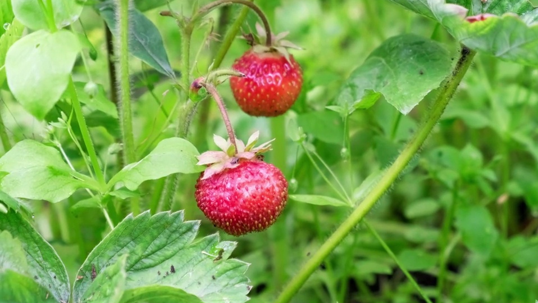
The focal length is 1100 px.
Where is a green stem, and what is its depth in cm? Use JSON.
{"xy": [379, 185], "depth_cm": 28.0}
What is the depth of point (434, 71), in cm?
28.1
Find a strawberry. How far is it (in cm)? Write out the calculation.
Pixel: (240, 187)
Opposite edges: (218, 136), (259, 231)
Span in the image = sqrt((259 - 218)**2 + (231 - 136)**2) = 103 px
Real span ~ 2.5 cm
Distance from the camera = focal length * real span / span in the image = 1100 * 2.5 / 103 = 26.7 cm
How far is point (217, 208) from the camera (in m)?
0.269
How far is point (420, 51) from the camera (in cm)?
29.1
